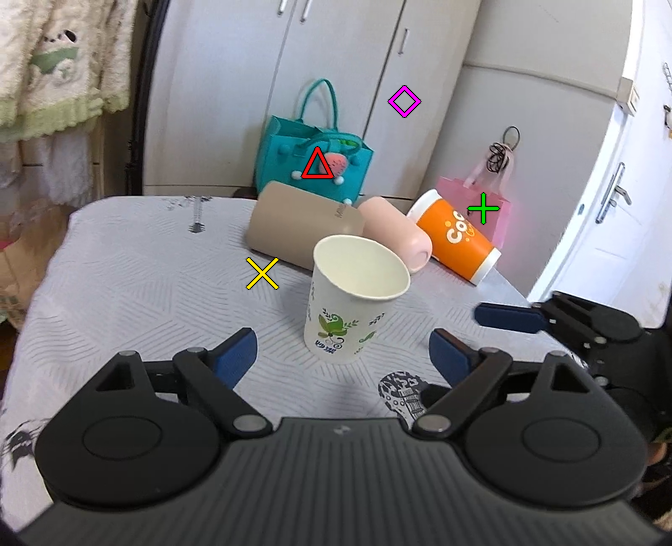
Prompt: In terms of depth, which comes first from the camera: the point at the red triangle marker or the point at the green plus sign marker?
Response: The point at the red triangle marker.

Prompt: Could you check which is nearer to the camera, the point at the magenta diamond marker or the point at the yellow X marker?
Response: The point at the yellow X marker.

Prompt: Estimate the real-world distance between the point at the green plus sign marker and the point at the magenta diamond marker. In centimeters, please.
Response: About 47.9 cm.

